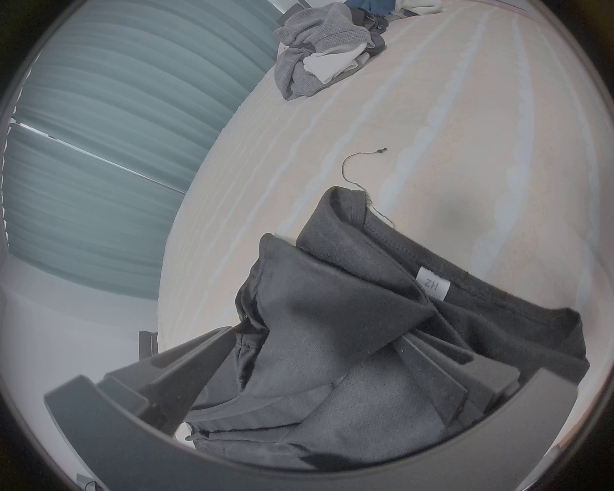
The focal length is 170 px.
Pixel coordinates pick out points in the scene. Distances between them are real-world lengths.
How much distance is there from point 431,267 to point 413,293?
22 mm

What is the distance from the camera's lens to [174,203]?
122.8 cm

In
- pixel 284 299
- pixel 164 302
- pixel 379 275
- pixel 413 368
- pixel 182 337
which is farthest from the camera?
pixel 164 302

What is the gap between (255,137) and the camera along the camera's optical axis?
1.071 feet

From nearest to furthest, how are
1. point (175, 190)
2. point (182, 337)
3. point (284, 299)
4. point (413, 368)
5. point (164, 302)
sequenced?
point (413, 368) < point (284, 299) < point (182, 337) < point (164, 302) < point (175, 190)

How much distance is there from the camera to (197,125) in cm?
94.9

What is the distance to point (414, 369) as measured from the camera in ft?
0.193

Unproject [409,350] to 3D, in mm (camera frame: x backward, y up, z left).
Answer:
(-64, -51, -50)

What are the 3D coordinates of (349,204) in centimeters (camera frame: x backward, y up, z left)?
(-11.8, 3.0, -3.1)

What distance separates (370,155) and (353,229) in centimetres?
7.7

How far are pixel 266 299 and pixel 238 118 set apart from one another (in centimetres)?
84.7

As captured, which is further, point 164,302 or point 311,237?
point 164,302

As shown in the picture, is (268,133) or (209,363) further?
(268,133)

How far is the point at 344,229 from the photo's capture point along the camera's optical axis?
0.351ft

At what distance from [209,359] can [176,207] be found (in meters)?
1.714

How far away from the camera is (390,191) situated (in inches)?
4.40

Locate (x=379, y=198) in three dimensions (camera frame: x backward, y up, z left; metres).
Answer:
(-0.117, 0.035, -0.055)

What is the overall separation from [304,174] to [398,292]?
0.152 metres

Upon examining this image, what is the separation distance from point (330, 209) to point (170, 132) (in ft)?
5.024

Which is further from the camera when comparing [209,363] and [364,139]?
[364,139]

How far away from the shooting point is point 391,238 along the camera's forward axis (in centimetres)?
10.1

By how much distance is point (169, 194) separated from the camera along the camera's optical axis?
45.71 inches

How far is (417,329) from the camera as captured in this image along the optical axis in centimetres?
7.0
